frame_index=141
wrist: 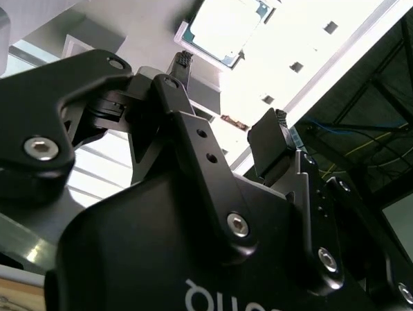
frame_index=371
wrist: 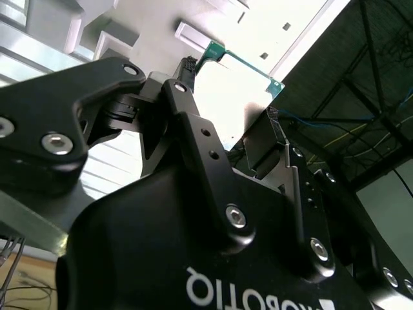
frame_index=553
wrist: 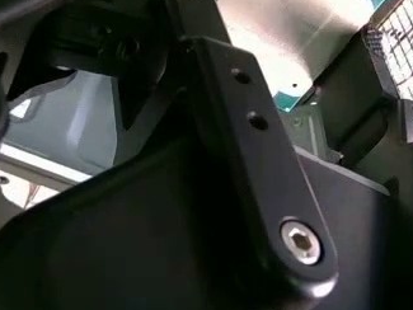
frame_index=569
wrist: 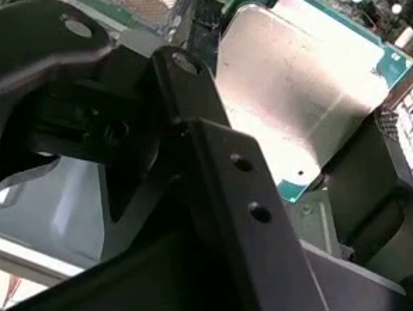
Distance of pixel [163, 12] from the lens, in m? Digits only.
0.338

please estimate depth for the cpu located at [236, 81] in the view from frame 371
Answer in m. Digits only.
0.145

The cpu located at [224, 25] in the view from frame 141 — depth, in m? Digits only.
0.210

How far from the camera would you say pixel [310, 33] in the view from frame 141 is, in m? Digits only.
0.230

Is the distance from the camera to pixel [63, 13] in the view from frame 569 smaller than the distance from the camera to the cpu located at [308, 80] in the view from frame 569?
yep

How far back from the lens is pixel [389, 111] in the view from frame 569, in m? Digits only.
0.162

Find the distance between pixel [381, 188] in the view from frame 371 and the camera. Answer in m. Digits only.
1.178

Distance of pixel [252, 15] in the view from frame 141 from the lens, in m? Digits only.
0.204

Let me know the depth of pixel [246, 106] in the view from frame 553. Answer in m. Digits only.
0.085

